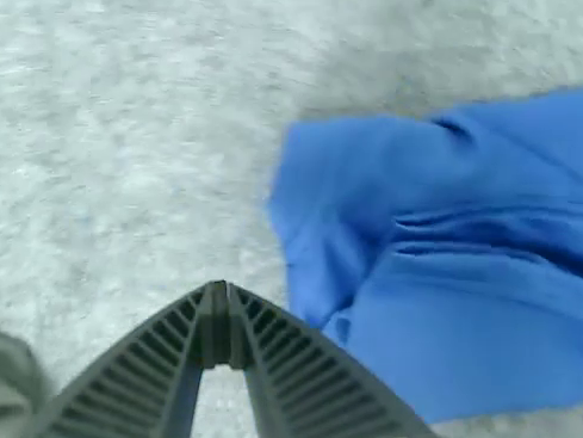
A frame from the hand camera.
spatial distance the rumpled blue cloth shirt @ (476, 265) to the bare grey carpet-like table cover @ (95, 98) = 7.0 inches
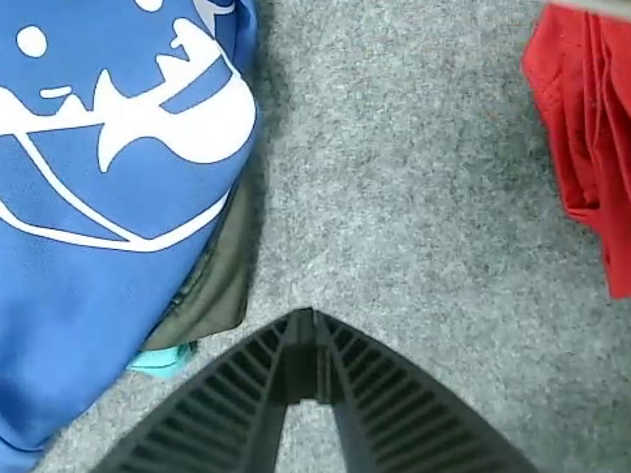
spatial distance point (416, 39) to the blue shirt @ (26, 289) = 7.1 inches
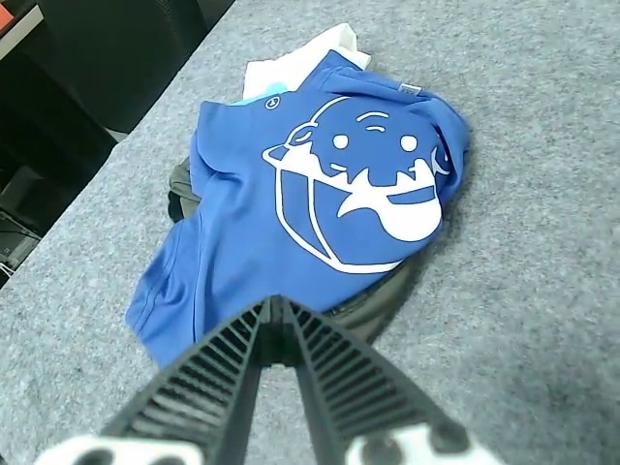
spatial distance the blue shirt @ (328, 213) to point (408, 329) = 3.3 inches
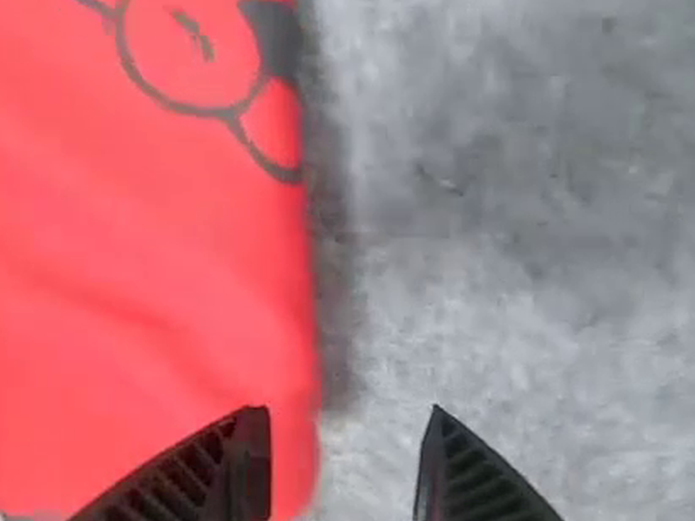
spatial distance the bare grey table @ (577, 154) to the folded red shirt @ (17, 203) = 4.4 inches
